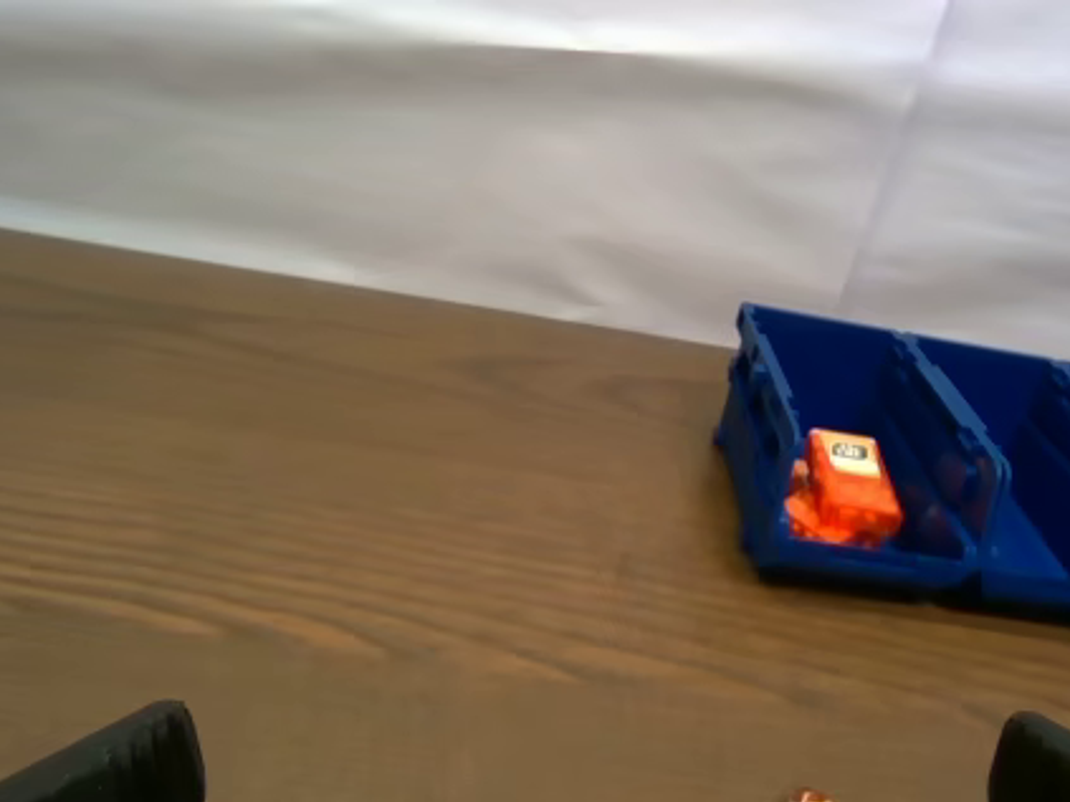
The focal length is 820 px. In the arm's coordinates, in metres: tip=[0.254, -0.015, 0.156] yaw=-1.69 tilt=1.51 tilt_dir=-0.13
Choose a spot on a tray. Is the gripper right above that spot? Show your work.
Tray: pixel (876, 562)
Spot straight below the gripper: below the picture
Offset right in the picture ≈ 0.148 m
Offset up in the picture ≈ 0.242 m
Picture right, in the arm's axes = (cos(yaw), sin(yaw)) = (cos(-1.69), sin(-1.69)) = (-0.119, -0.993)
Picture up, in the arm's axes = (-sin(yaw), cos(yaw)) = (0.993, -0.119)
Move = offset right × picture right + offset up × picture up = 0.148 × (-0.119, -0.993) + 0.242 × (0.993, -0.119) = (0.223, -0.176) m
Goal = tip + move = (0.254, -0.015) + (0.223, -0.176) = (0.477, -0.191) m
Length of the move = √(0.223² + (-0.176)²) = 0.284 m
Lined up (within 0.02 m)? 0.284 ≥ 0.02, so no
